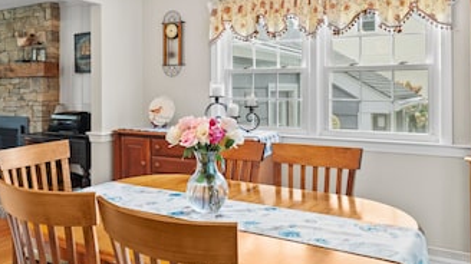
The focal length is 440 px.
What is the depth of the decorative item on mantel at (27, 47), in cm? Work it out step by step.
Endpoints: (26, 32), (26, 61)
Physical size ≈ 35.2 cm
Size in the image = 61 - 32 = 29 px
Distance from the camera = focal length * physical size / size in the image = 440 * 35.2 / 29 = 534.1 cm
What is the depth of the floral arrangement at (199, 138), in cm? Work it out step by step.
Endpoints: (164, 136), (243, 136)
Physical size ≈ 32.3 cm
Size in the image = 243 - 164 = 79 px
Distance from the camera = focal length * physical size / size in the image = 440 * 32.3 / 79 = 179.9 cm
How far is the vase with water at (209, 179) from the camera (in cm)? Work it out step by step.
Endpoints: (211, 151), (211, 215)
Physical size ≈ 27.1 cm
Size in the image = 215 - 151 = 64 px
Distance from the camera = focal length * physical size / size in the image = 440 * 27.1 / 64 = 186.3 cm
